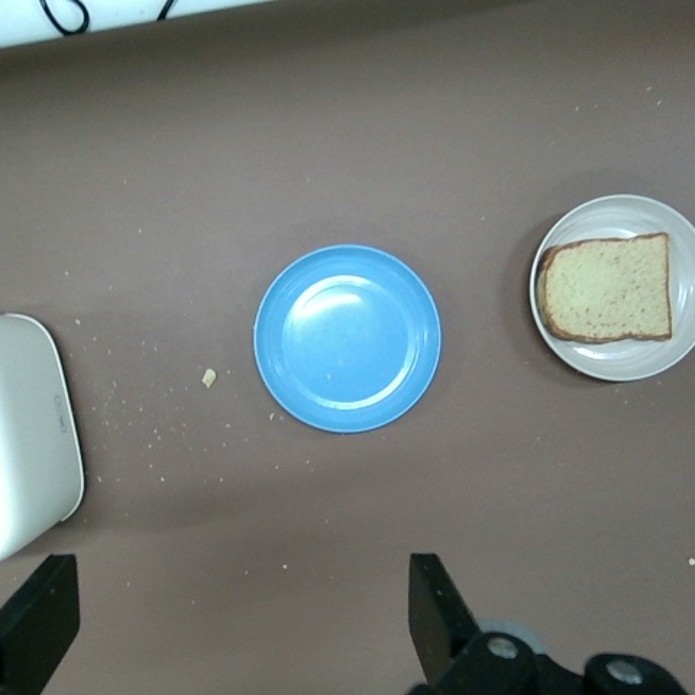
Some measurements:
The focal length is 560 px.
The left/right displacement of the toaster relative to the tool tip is 22.0 centimeters to the left.
